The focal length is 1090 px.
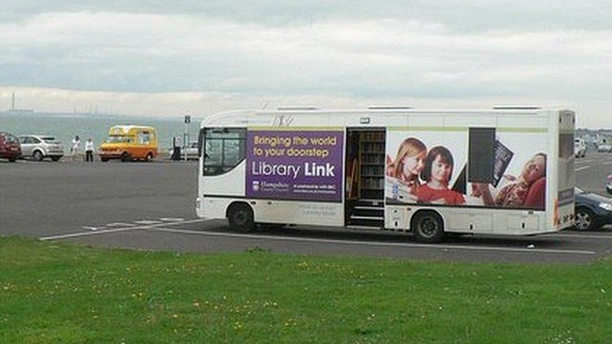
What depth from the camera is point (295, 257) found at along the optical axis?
18844 millimetres

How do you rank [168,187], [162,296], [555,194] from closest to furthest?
[162,296]
[555,194]
[168,187]

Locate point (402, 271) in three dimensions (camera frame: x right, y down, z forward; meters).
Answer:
(1.37, 1.42, 15.44)

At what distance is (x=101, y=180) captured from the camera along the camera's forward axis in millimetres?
45125

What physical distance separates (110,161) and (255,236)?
45.1 meters

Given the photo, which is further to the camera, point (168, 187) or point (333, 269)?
point (168, 187)

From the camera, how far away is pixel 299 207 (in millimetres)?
24578

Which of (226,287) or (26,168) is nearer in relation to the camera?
(226,287)

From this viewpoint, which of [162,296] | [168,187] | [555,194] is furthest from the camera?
[168,187]

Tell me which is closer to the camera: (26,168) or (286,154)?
(286,154)

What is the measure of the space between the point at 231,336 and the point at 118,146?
59852 mm

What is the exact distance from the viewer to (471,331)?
9.55 metres

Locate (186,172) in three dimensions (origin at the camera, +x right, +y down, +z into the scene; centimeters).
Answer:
(-621, 3, 5650)

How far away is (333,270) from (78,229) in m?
11.6

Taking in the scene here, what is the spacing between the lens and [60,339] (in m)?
9.70

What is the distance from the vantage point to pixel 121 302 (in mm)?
12203

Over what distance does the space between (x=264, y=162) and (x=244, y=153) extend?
2.24ft

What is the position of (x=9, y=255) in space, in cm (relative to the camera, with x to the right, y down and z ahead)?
(-532, 151, 1947)

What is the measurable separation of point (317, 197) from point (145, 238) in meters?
3.91

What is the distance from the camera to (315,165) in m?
24.2

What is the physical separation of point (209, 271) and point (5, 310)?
4.20 m

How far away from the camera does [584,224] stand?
26.6 metres

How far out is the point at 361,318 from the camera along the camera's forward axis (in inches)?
412
